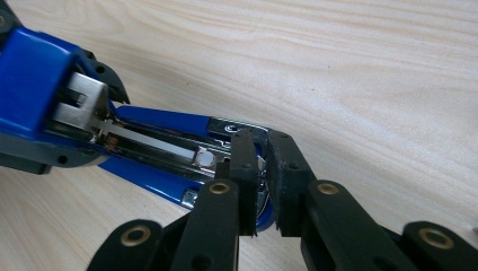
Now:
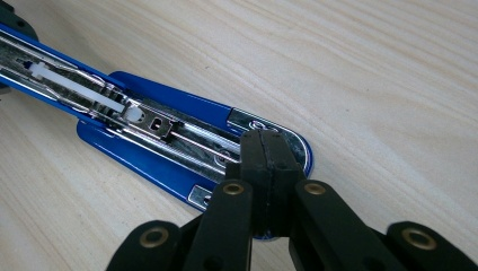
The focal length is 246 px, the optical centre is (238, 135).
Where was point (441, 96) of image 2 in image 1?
[401, 54]
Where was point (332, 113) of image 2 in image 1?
[299, 95]
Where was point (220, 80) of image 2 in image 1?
[200, 91]
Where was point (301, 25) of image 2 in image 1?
[261, 26]
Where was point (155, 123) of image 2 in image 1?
moved
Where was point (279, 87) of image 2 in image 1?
[249, 84]
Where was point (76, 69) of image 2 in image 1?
moved
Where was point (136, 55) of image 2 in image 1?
[132, 88]
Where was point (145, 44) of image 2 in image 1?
[138, 77]
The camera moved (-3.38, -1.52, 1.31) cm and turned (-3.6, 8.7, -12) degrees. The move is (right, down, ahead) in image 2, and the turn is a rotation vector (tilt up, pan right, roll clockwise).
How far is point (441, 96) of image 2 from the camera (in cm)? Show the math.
Match in image 1: (401, 54)
Lens distortion: small
Without the rotation = (401, 54) rotated by (3.6, -8.7, 12) degrees = (368, 74)
Parallax in x = 368 − 441 = -73 px
Pixels from centre = 368 − 238 = 130 px
Depth = (focal length × move right − pixels from centre × move ahead) / parallax = (246 × (-3.38) − 130 × 1.31) / (-73) = (-831.48 − 170.3) / (-73) = -1001.78 / (-73) = 13.7 cm
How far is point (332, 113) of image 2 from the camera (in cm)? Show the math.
Match in image 1: (299, 95)
Lens distortion: small
Without the rotation = (299, 95) rotated by (3.6, -8.7, 12) degrees = (270, 90)
Parallax in x = 270 − 332 = -62 px
Pixels from centre = 270 − 238 = 32 px
Depth = (focal length × move right − pixels from centre × move ahead) / parallax = (246 × (-3.38) − 32 × 1.31) / (-62) = (-831.48 − 41.92) / (-62) = -873.4 / (-62) = 14.1 cm
